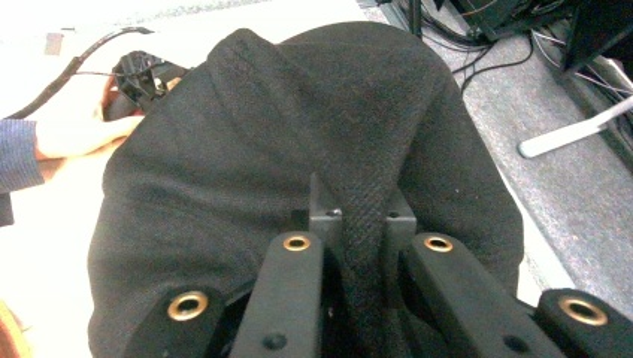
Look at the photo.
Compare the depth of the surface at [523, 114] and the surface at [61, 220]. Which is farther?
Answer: The surface at [523, 114]
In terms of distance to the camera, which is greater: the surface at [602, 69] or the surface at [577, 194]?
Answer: The surface at [602, 69]
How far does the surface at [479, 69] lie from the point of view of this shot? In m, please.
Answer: 1.47 meters
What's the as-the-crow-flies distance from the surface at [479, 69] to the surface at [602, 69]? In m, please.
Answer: 0.65 meters
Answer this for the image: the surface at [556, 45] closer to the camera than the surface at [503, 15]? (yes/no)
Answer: No
